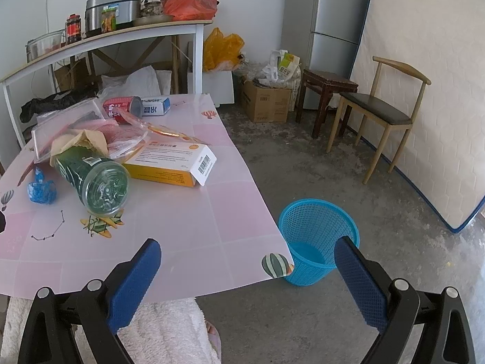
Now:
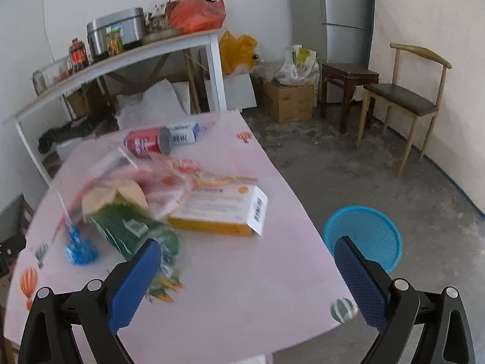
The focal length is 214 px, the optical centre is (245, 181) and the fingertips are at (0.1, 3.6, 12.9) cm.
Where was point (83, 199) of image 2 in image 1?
[53, 142]
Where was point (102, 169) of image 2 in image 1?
[75, 119]
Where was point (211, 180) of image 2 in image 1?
[166, 133]
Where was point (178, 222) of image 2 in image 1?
[131, 167]
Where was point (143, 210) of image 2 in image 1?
[103, 154]
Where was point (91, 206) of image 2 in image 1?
[58, 148]
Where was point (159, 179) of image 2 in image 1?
[122, 135]
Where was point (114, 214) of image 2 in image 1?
[76, 153]
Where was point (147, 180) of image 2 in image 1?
[112, 133]
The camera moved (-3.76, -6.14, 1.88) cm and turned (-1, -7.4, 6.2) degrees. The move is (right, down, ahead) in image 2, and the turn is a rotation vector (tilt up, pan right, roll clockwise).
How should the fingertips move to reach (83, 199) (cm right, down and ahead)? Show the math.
Match in image 1: (53, 142)
Lens distortion: too large to triangulate
Depth ≈ 24.8 cm
Right of the camera ≈ -24.0 cm
Down from the camera ≈ 2.7 cm
Offset = (right, down, depth) - fingertips = (-24.0, 2.7, 24.8) - (0.1, 3.6, 12.9) = (-24.1, -0.9, 11.9) cm
Would the fingertips close on that exact spot? no
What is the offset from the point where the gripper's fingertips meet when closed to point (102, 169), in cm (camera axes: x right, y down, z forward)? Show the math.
Match in image 1: (75, 119)
Lens distortion: too large to triangulate
Depth ≈ 25.9 cm
Right of the camera ≈ -20.7 cm
Down from the camera ≈ -1.7 cm
Offset = (right, down, depth) - fingertips = (-20.7, -1.7, 25.9) - (0.1, 3.6, 12.9) = (-20.8, -5.3, 13.0) cm
Would the fingertips close on that exact spot? no
